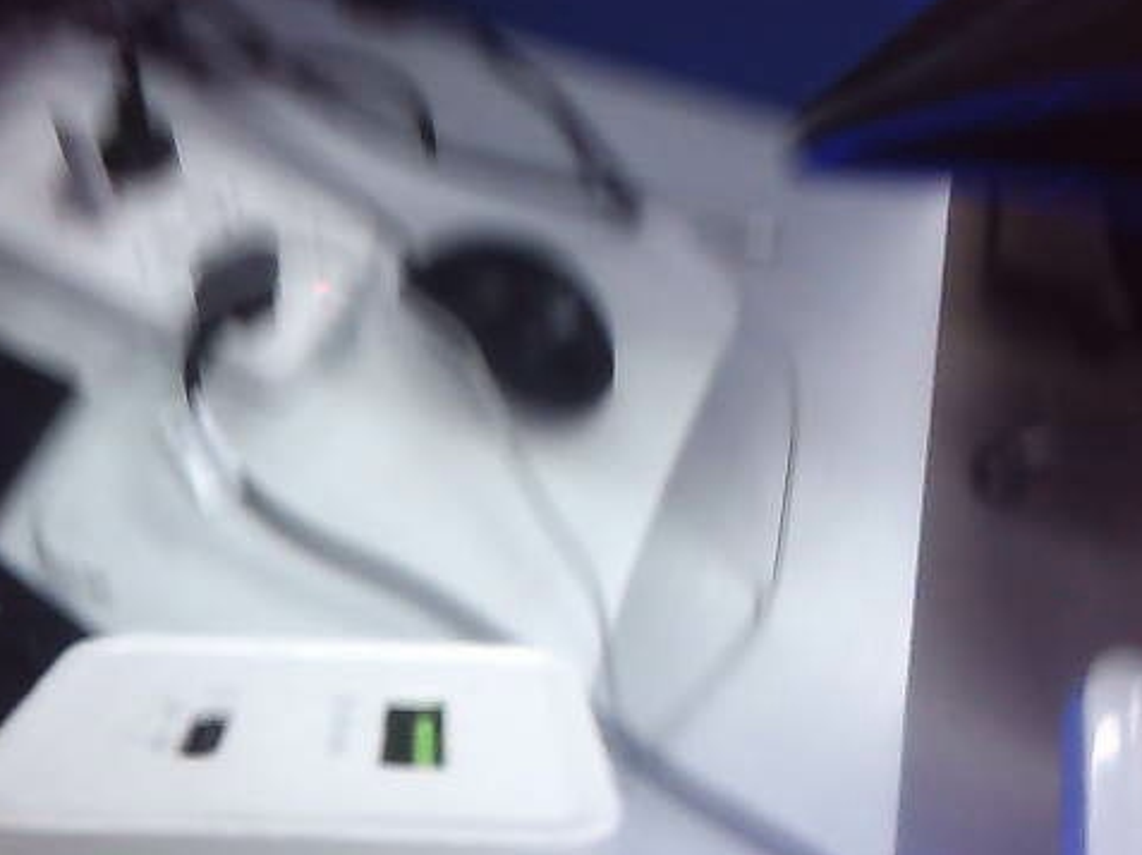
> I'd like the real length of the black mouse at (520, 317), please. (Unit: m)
0.099 m
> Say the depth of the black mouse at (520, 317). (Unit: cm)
46.4 cm
